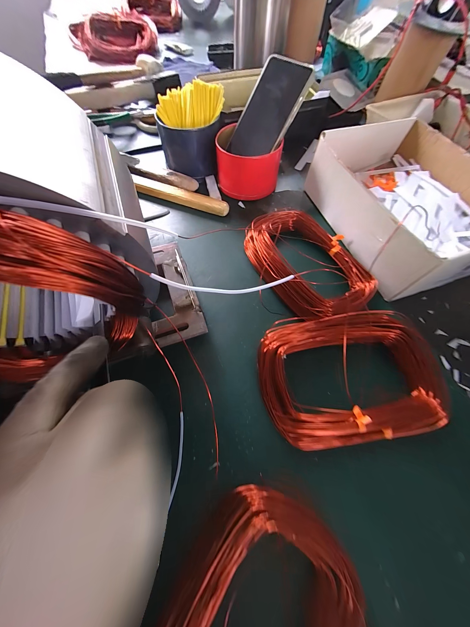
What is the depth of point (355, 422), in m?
0.194
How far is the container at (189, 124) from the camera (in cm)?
33.5
